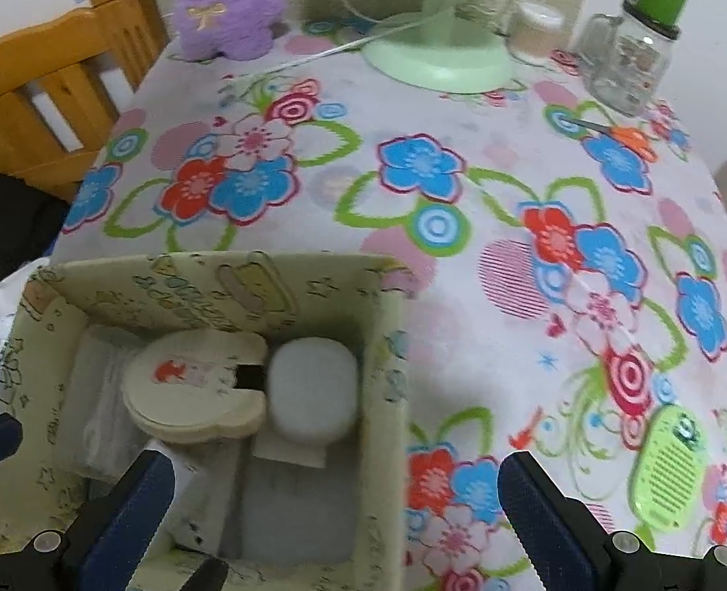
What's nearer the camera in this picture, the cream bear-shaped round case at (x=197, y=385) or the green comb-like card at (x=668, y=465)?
cream bear-shaped round case
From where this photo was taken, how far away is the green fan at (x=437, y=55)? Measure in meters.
0.38
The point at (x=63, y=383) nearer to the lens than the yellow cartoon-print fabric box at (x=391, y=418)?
No.
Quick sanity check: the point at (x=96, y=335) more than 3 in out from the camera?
Yes.
